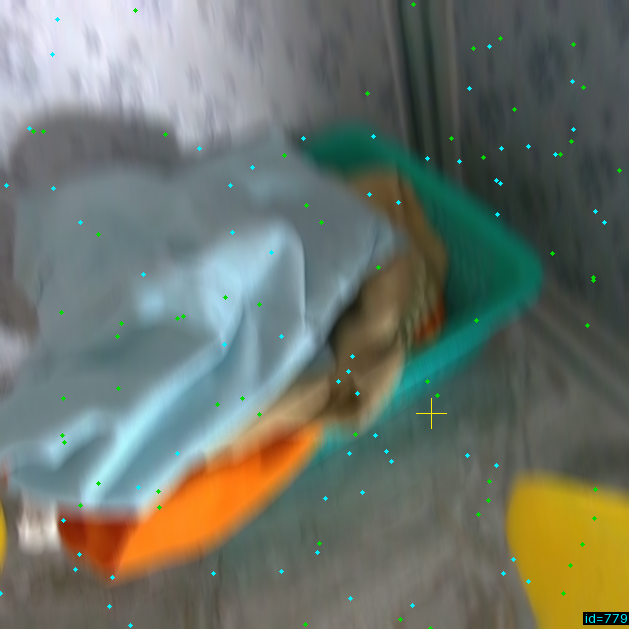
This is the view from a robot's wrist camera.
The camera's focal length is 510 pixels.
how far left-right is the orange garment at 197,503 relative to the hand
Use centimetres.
left: 3.0 cm
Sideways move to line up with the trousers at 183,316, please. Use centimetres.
left: 3.7 cm
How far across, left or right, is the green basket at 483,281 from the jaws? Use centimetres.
right: 17.0 cm
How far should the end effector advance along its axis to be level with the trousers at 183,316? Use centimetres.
19.4 cm
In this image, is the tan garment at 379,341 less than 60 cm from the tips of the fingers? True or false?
true
